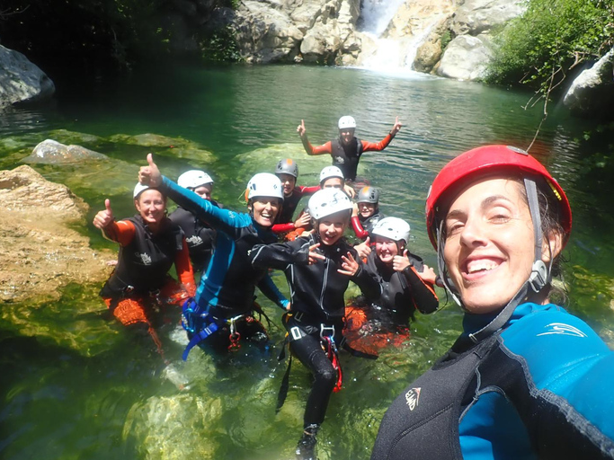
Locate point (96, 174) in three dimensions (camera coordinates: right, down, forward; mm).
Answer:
(-5146, -1352, 9959)

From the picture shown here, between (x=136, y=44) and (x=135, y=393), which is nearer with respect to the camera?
(x=135, y=393)

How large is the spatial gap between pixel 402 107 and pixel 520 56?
1410 centimetres

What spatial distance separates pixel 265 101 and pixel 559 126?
1424 cm

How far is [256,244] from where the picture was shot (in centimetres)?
411

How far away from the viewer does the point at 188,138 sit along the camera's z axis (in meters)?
14.0

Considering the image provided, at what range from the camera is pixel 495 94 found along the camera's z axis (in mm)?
26819

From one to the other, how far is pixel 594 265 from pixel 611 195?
4.81 metres

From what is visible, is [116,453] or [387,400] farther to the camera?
[387,400]

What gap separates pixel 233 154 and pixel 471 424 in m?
12.1

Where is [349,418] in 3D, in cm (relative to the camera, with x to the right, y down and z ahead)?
(43, 192, 410)

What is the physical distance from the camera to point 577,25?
11776 millimetres

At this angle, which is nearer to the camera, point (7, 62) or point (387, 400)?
point (387, 400)

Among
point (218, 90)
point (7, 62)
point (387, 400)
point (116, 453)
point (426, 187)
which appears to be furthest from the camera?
point (218, 90)

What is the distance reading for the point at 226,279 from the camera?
421 centimetres

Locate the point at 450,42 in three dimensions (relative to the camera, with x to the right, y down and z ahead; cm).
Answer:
(1256, -1636, 3507)

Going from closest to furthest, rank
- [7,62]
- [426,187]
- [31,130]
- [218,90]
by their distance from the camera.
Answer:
[426,187], [31,130], [7,62], [218,90]

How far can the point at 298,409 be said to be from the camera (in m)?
4.13

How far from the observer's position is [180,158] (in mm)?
11939

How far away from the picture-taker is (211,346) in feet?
14.9

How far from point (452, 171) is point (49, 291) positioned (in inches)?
221

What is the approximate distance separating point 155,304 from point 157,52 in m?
29.1

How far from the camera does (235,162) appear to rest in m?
11.9
